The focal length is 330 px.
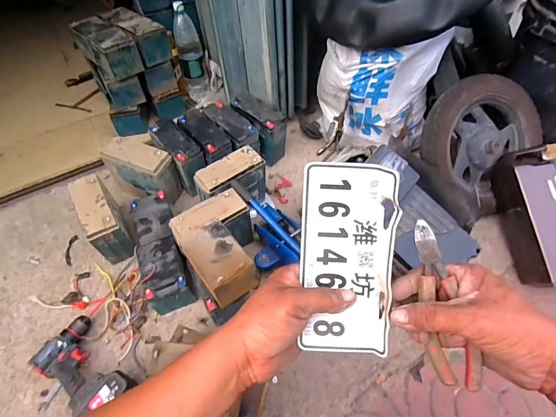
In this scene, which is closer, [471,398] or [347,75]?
[471,398]

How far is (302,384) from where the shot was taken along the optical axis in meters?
0.691

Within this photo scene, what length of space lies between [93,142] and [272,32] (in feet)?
2.478

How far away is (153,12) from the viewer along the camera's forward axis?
1.231 metres

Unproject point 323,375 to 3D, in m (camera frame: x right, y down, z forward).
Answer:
(0.099, 0.363, 0.709)

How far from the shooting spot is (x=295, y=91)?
115.9 cm

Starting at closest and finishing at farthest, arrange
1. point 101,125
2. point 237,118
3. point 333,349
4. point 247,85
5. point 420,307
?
point 420,307, point 333,349, point 237,118, point 247,85, point 101,125

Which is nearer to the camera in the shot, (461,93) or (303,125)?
(461,93)

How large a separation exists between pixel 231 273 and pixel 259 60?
737mm

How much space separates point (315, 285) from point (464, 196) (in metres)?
0.597

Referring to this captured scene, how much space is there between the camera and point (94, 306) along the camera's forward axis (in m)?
0.819

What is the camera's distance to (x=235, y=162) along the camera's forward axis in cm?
86.9

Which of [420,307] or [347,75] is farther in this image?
[347,75]

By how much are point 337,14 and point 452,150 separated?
463 mm

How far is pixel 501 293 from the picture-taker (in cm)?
28.1

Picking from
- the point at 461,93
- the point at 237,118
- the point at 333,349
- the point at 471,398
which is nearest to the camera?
the point at 333,349

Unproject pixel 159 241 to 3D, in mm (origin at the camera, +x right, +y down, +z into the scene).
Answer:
(-299, 83, 830)

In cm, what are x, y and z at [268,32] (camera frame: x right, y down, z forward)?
(-3.0, -50.7, 97.9)

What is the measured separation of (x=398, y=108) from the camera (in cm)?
94.2

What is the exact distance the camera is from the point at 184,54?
1227 mm

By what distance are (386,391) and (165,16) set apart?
54.93 inches

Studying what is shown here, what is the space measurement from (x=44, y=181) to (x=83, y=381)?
0.713 meters

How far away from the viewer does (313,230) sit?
327mm
